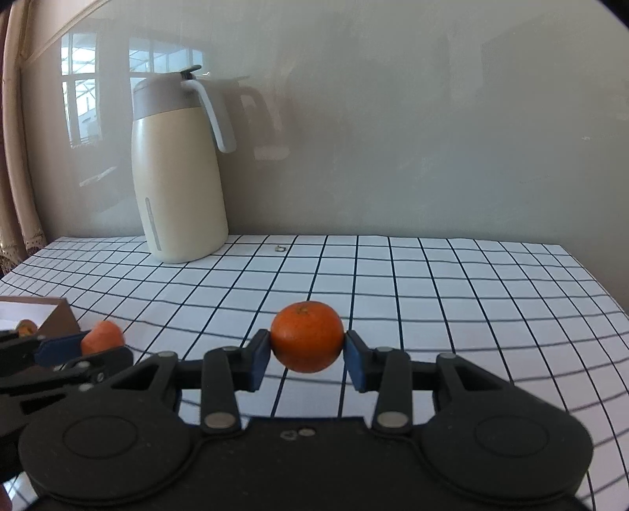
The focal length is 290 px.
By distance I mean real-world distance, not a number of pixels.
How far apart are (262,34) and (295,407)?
0.485 m

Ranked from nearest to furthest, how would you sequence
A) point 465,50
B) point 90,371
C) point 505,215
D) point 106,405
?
1. point 106,405
2. point 90,371
3. point 465,50
4. point 505,215

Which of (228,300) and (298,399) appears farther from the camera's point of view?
(228,300)

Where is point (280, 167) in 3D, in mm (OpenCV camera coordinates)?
(-44, -159, 440)

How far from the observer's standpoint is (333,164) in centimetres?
42.6

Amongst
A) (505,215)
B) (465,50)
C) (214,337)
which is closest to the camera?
(214,337)

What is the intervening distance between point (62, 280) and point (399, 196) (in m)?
0.597

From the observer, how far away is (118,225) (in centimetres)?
55.3

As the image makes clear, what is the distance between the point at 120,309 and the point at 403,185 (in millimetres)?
437

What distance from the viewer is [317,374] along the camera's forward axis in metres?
0.227

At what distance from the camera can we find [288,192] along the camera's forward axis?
0.459m

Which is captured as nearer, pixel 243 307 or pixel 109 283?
pixel 243 307

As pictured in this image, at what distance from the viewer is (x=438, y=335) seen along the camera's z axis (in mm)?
253

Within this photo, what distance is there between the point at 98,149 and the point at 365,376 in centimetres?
67.2

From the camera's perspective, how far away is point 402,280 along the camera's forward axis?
339 mm

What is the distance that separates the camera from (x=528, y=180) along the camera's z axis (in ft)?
1.201

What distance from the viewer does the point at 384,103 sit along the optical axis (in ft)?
1.204

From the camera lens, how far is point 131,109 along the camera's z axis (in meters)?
0.424

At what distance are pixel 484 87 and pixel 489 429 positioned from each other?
18.34 inches

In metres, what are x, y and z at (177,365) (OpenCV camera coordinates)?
(-0.043, 0.031, 0.085)

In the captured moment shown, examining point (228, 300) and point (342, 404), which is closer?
point (342, 404)

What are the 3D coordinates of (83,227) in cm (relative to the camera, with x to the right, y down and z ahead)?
(-56.8, -10.4, 57.6)

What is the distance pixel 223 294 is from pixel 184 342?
85mm
